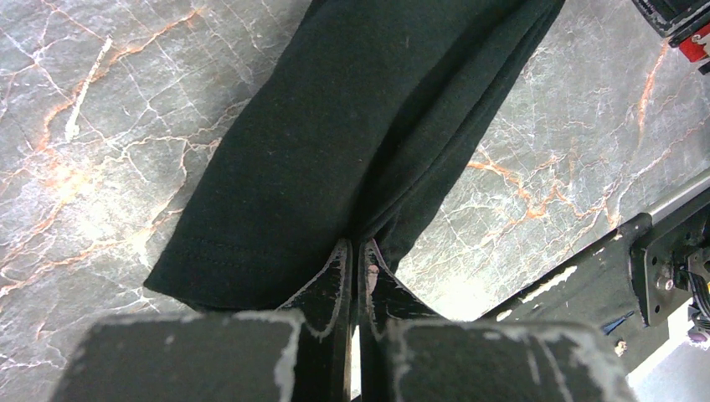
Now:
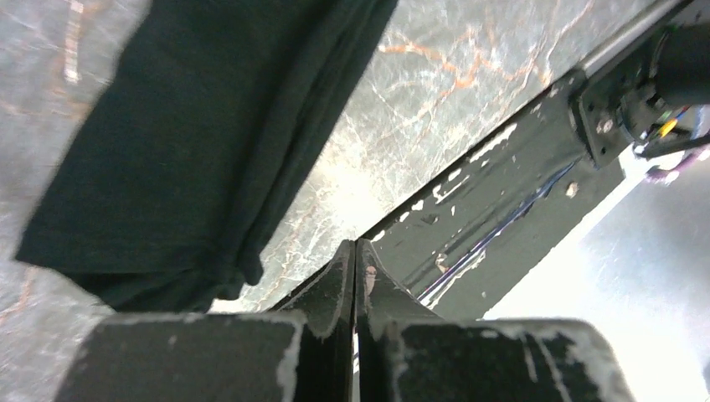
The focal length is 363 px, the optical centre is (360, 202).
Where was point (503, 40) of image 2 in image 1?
[582, 174]
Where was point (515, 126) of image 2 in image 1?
[575, 268]
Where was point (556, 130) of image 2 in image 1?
[613, 278]
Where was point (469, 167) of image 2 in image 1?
[520, 308]
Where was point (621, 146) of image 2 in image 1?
[673, 306]
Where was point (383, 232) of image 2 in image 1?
hidden
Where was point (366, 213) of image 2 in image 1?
hidden
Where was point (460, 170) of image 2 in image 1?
[510, 311]
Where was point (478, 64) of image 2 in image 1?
[553, 195]
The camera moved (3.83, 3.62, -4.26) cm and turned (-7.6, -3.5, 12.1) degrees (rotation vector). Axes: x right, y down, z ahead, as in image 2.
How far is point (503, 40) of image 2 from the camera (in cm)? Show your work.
Match in image 1: (582, 174)
Lens distortion: small
Without the rotation = (582, 174) rotated by (7.6, 3.5, -12.1) degrees = (604, 71)
Shift in x = 604 − 503 = 101 px
Pixels from centre = 604 − 360 = 244 px
Depth = (focal length × move right − pixels from centre × move ahead) ÷ shift = (363 × 3.83 − 244 × (-4.26)) ÷ 101 = (1390.29 − (-1039.44)) ÷ 101 = 2429.73 ÷ 101 = 24.1 cm
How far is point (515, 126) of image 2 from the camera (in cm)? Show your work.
Match in image 1: (575, 268)
Lens distortion: small
Without the rotation = (575, 268) rotated by (7.6, 3.5, -12.1) degrees = (609, 171)
Shift in x = 609 − 515 = 94 px
Pixels from centre = 609 − 360 = 249 px
Depth = (focal length × move right − pixels from centre × move ahead) ÷ shift = (363 × 3.83 − 249 × (-4.26)) ÷ 94 = (1390.29 − (-1060.74)) ÷ 94 = 2451.03 ÷ 94 = 26.1 cm
